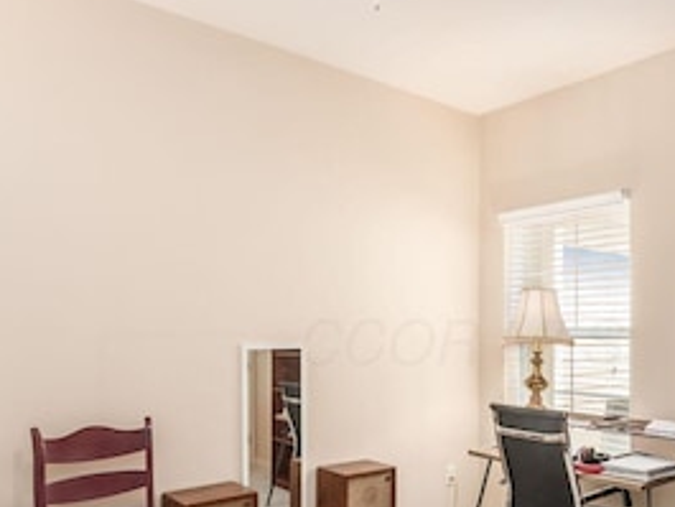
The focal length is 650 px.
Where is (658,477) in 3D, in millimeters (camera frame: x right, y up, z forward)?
(1385, -963, 2507)

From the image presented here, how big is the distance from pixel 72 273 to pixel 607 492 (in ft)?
8.34

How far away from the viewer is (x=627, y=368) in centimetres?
328

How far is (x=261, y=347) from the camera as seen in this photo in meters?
3.40

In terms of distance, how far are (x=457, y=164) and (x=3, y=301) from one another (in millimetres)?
2621

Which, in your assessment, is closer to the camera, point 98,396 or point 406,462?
point 98,396

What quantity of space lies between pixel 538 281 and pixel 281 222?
160 cm

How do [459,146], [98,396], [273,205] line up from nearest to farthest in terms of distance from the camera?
[98,396] → [273,205] → [459,146]

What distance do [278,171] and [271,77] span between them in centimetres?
47

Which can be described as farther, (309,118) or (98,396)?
(309,118)

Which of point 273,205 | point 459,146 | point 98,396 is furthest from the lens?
point 459,146

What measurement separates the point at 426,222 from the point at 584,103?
1159mm

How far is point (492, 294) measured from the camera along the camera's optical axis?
4149 millimetres

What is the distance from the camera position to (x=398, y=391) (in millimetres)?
3820

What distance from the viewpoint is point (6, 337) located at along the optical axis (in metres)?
2.86

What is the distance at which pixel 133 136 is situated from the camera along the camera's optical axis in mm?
3204

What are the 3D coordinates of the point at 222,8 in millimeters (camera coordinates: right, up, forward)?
(-468, 1075, 3266)

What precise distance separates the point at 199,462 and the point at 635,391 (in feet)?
7.35

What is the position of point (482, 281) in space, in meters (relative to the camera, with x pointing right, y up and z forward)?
(0.99, -0.19, 4.25)

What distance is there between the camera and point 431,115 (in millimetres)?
4180

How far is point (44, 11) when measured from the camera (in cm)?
308

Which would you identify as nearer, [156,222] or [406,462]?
[156,222]

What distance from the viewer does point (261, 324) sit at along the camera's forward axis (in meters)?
3.44
